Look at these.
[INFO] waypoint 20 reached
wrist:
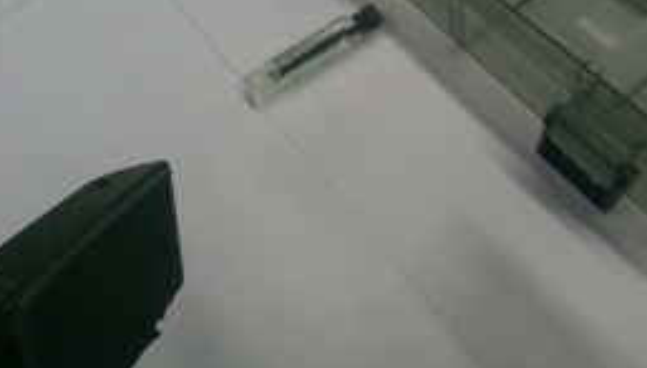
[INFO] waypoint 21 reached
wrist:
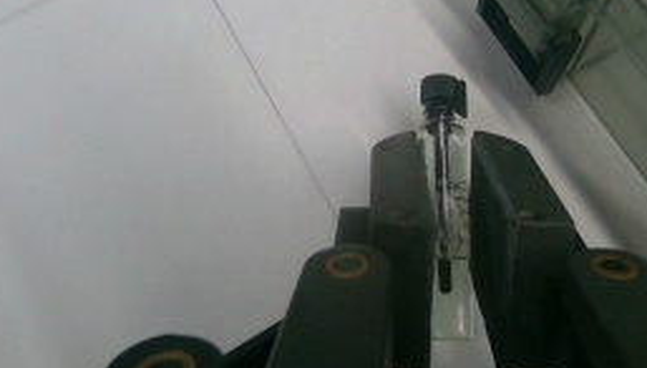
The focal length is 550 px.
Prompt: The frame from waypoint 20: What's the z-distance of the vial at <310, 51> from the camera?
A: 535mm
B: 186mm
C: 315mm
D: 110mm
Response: B: 186mm

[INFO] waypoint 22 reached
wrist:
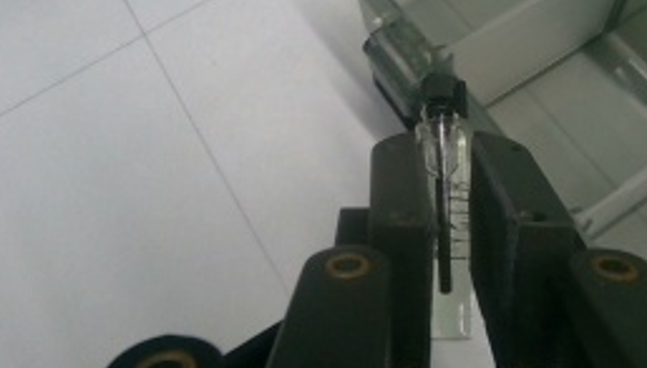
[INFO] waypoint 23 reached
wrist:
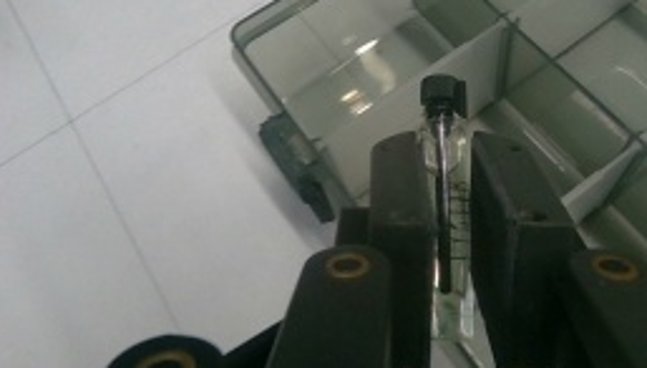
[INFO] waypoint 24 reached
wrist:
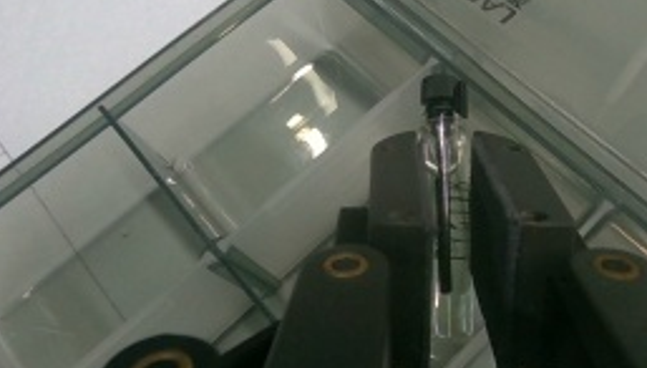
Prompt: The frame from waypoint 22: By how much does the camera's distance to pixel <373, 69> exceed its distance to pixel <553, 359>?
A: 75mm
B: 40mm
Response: A: 75mm

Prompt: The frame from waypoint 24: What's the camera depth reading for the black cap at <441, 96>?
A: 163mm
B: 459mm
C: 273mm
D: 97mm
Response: D: 97mm

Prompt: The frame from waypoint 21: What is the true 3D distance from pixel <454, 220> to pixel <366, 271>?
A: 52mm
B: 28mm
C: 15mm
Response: B: 28mm

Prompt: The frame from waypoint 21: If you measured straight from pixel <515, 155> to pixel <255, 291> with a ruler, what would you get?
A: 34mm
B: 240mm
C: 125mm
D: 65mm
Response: D: 65mm

